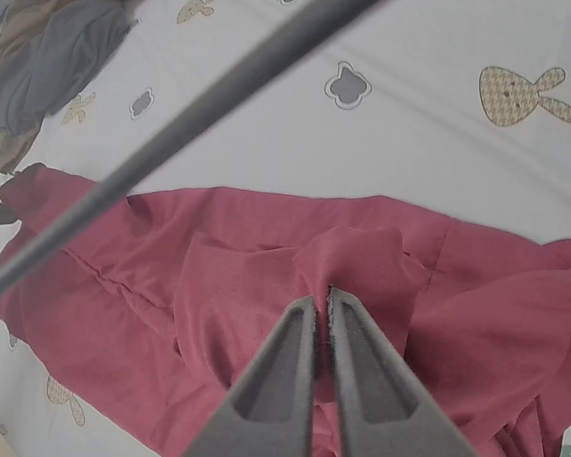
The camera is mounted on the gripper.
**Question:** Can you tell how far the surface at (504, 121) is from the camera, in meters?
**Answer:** 0.202 m

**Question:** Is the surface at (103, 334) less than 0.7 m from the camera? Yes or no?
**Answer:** yes

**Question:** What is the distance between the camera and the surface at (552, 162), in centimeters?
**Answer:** 18.2 cm

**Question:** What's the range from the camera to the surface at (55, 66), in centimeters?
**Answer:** 43.4 cm

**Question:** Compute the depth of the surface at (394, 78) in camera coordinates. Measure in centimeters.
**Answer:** 24.9 cm

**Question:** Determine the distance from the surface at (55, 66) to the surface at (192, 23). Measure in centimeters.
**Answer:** 26.0 cm

